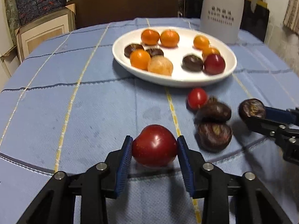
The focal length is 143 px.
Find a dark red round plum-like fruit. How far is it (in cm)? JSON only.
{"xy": [154, 145], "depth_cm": 10.6}
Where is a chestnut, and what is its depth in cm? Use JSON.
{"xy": [251, 108], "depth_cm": 15.0}
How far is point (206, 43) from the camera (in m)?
0.303
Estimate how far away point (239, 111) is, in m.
0.157
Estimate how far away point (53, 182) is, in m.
0.056
